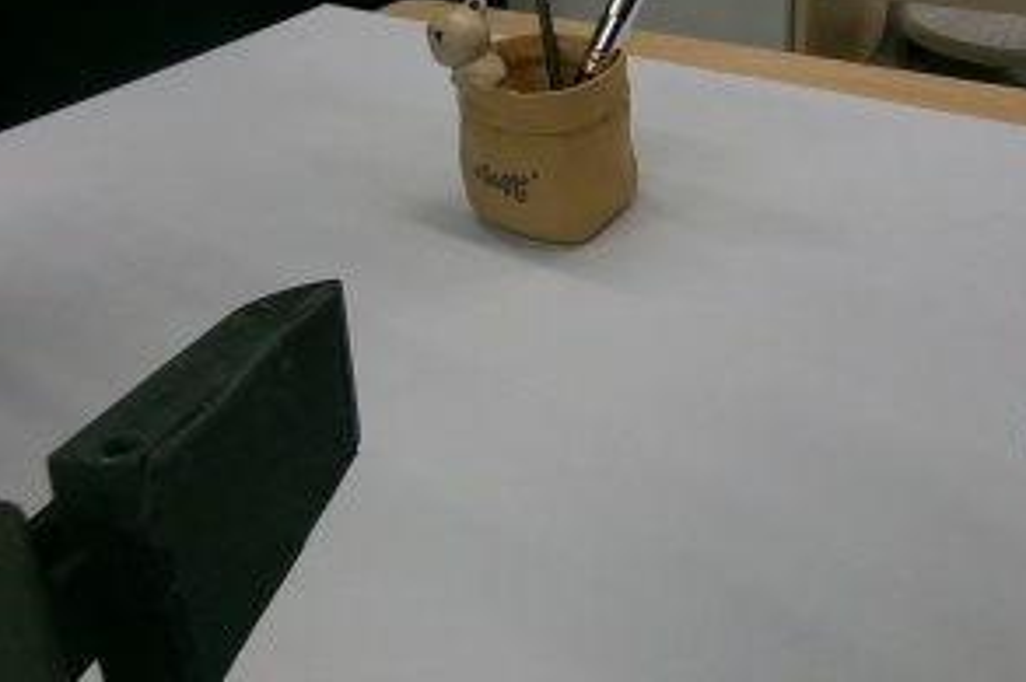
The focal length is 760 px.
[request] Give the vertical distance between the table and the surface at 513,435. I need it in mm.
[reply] approximately 0mm
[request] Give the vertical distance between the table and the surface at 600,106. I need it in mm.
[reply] approximately 64mm
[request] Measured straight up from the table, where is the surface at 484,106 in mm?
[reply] approximately 68mm
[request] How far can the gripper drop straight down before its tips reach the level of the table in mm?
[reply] approximately 128mm
